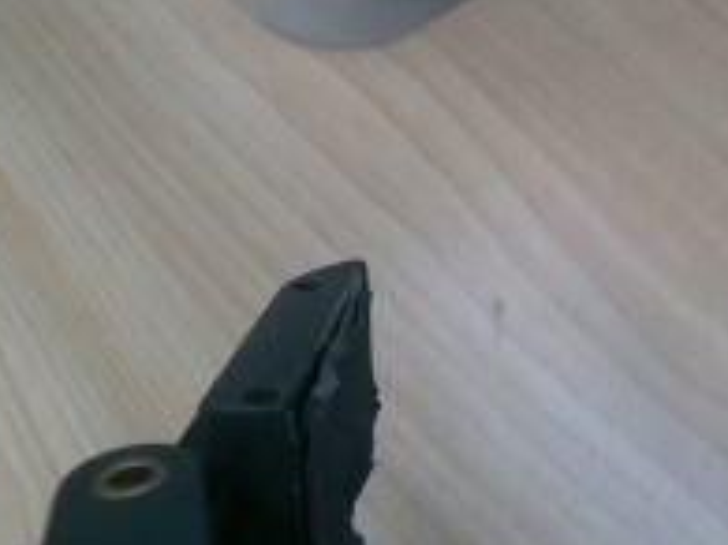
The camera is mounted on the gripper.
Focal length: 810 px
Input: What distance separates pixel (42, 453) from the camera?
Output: Depth: 157 millimetres.
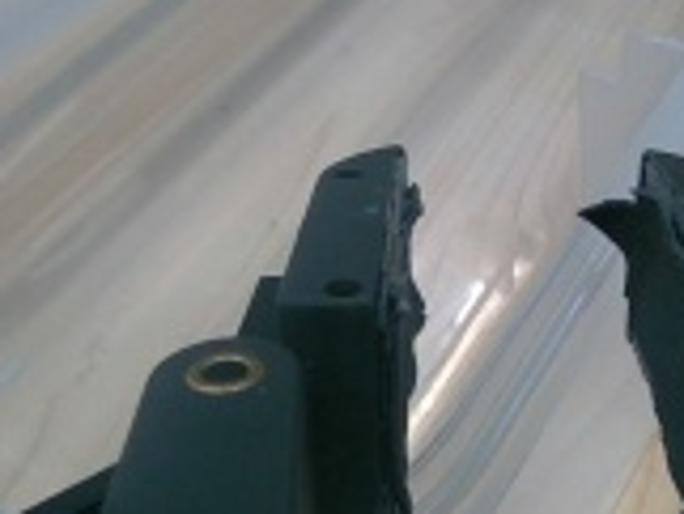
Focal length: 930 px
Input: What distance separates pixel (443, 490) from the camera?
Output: Depth: 195 millimetres.
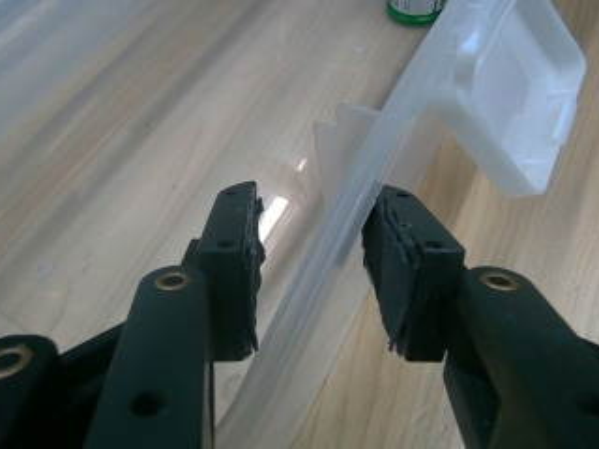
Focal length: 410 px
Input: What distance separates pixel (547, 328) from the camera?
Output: Depth: 64 millimetres.
